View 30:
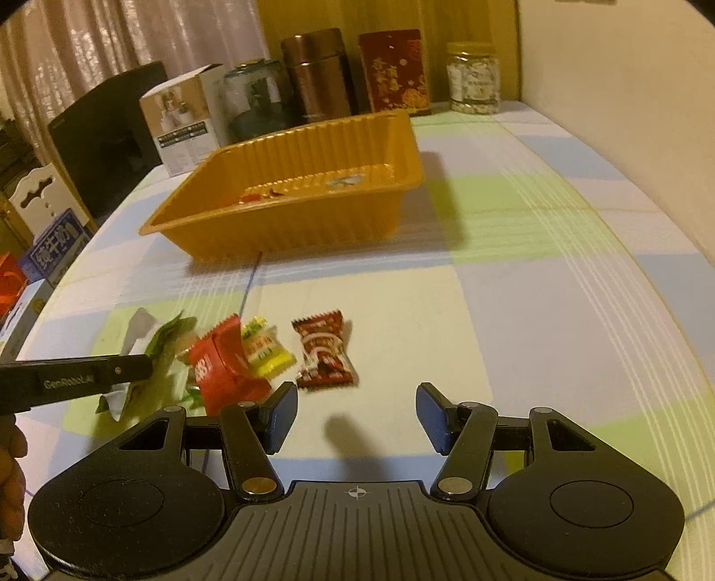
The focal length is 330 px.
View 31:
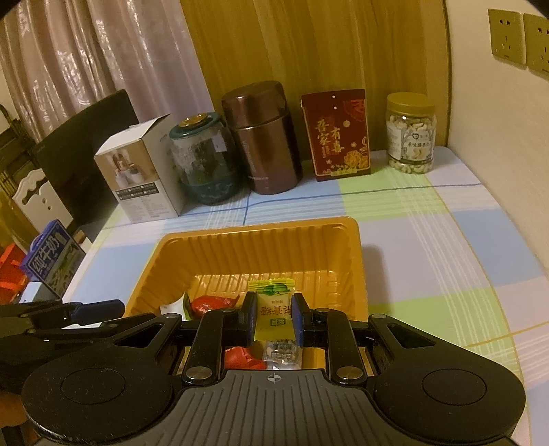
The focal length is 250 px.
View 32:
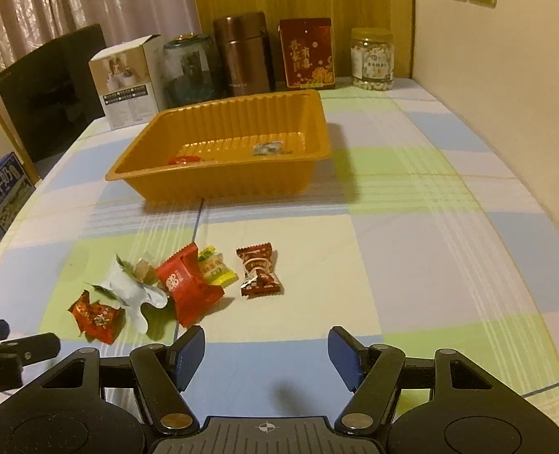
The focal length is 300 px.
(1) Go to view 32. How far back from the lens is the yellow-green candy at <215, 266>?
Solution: 11.2 inches.
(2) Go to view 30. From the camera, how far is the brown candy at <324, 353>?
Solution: 7.9 inches.
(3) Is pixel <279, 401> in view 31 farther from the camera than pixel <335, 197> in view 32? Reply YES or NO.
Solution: NO.
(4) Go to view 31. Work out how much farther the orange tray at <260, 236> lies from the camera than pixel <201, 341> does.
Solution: 9.6 inches.
